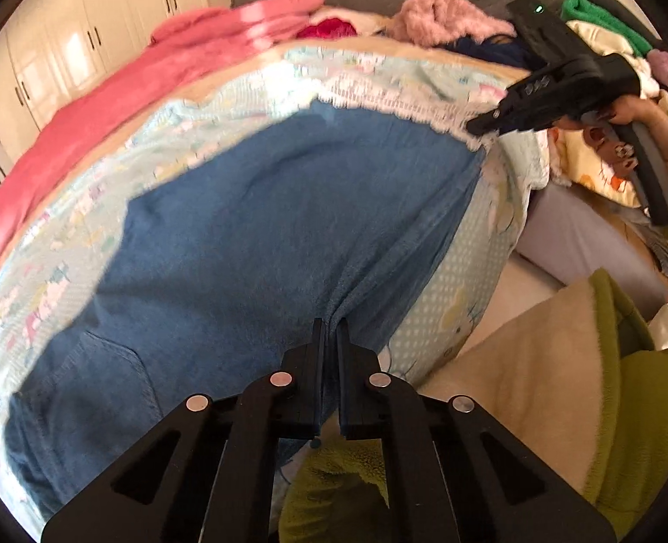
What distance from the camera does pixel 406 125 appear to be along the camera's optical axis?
0.231 meters

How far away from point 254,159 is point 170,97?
594mm

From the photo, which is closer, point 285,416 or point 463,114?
point 285,416

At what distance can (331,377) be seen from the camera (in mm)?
119

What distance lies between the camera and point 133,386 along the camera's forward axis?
0.117 metres

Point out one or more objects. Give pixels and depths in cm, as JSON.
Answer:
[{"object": "pants", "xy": [251, 230], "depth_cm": 17.2}]

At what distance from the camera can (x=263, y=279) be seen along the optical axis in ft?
0.497

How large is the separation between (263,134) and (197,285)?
0.172 m

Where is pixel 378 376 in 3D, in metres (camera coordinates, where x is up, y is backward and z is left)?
(-0.034, -0.082, -0.014)

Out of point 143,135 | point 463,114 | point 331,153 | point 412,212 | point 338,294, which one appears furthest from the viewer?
point 143,135

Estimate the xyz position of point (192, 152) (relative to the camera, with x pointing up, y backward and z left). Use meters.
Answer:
(0.145, -0.272, 0.172)

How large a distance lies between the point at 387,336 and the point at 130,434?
0.531ft

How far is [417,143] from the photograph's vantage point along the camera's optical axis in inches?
8.48

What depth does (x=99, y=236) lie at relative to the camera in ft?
0.701

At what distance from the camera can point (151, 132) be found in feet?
1.141

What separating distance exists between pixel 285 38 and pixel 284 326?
3.947ft

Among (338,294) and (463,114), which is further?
(463,114)

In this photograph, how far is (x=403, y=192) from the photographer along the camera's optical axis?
0.598 ft
